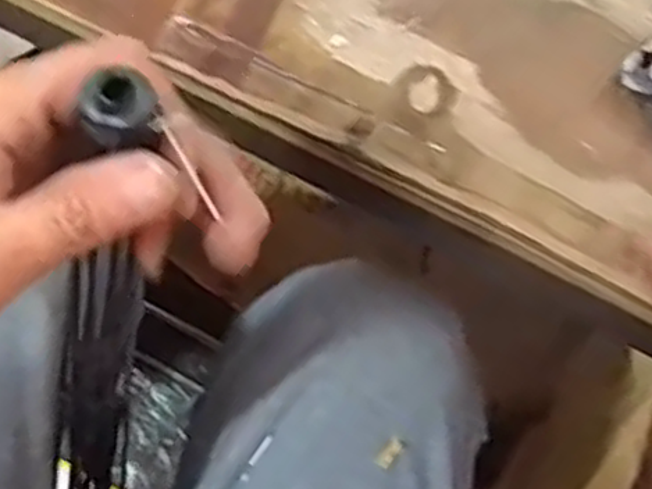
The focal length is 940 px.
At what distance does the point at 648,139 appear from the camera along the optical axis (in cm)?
42.0

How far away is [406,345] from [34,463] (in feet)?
0.663

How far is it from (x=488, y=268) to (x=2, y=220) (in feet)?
3.048

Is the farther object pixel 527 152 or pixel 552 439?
pixel 552 439

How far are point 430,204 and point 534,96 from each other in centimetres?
6.6

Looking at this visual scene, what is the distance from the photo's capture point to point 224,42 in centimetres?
40.7

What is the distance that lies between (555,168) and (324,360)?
0.169 m

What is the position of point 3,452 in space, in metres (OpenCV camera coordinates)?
(-0.155, 0.101, 0.446)

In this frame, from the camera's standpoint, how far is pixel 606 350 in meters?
0.828

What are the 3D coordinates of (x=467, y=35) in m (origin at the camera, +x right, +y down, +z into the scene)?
(0.062, -0.093, 0.424)

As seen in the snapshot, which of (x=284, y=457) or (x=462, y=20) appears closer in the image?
(x=462, y=20)

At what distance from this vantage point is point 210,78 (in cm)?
40.4

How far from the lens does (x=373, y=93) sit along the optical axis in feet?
1.342

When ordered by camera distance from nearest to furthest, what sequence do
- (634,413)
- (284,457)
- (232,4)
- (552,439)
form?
(232,4) < (284,457) < (634,413) < (552,439)

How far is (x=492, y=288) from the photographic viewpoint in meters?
1.125

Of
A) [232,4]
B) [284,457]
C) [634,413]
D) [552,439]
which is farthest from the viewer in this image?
[552,439]

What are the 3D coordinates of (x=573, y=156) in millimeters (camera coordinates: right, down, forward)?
(102, -38, 415)

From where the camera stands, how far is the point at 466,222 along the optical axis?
1.345 feet

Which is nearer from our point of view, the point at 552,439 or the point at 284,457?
the point at 284,457

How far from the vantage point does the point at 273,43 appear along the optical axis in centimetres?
40.9

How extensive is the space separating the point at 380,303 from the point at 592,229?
15.0cm

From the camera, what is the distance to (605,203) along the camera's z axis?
0.411 m

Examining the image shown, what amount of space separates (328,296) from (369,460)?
0.302 ft
